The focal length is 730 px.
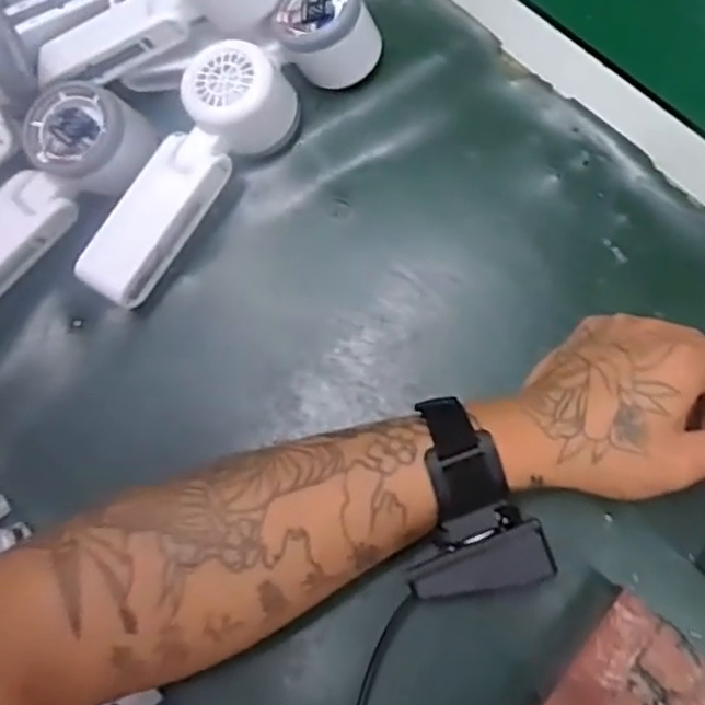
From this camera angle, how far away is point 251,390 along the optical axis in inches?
17.14

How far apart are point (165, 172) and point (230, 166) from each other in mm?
36

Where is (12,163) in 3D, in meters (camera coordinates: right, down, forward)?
(-0.191, -0.113, 0.434)

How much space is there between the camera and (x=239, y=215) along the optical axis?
0.46m

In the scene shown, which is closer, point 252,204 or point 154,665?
point 154,665

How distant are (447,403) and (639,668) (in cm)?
14.8

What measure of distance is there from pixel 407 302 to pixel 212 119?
0.511 feet

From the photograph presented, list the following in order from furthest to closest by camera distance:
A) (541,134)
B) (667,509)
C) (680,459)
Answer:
(541,134)
(667,509)
(680,459)

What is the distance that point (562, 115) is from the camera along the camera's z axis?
44.2cm

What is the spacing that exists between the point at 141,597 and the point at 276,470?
2.87 inches

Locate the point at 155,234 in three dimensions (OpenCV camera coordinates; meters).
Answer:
(-0.108, -0.071, 0.425)

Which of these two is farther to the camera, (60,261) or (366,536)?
(60,261)

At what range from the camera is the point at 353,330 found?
437 mm

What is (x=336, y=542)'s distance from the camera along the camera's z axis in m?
0.36

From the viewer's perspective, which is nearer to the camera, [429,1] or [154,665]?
[154,665]

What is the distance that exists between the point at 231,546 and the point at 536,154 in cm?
28.3

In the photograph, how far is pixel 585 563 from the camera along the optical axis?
39.8cm

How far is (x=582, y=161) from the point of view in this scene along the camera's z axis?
0.44 meters

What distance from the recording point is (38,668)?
33.0 centimetres

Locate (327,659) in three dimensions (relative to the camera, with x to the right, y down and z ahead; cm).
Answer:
(-0.7, 14.5, 40.5)

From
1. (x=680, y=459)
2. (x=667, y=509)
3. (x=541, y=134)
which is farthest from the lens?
(x=541, y=134)

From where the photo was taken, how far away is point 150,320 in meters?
0.45

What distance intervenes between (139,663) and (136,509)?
0.06 meters
